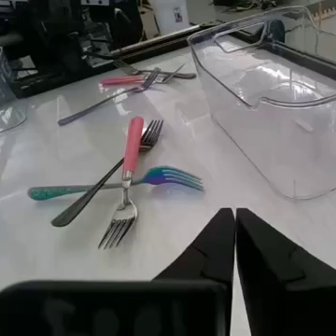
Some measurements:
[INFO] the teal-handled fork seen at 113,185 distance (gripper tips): 24.7 cm
